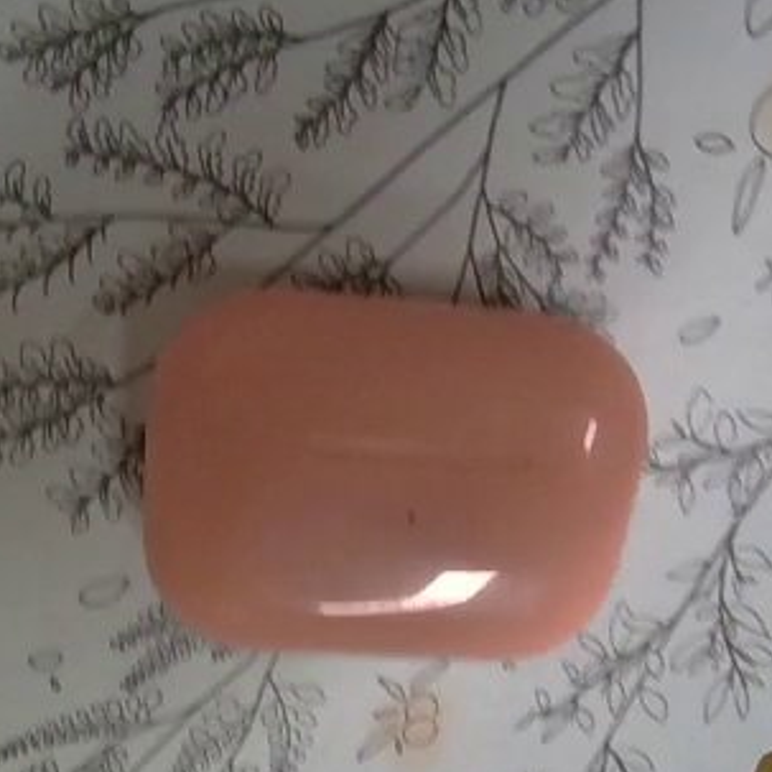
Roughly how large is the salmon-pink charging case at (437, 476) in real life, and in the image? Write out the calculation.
Physical span ≈ 5.8 cm
Edges: (145, 464), (639, 485)
Apparent span = √((639 − 145)² + (485 − 464)²) = 494 px
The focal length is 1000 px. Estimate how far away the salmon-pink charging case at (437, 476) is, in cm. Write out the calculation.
Distance = focal length × physical span ÷ apparent span = 1000 × 5.8 ÷ 494 = 11.7 cm
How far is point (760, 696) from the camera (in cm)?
15.2
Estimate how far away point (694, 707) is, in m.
0.15
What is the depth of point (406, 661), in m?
0.14
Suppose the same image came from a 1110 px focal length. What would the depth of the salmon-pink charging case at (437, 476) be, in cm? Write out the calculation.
Distance = focal length × physical span ÷ apparent span = 1110 × 5.8 ÷ 494 = 13.0 cm
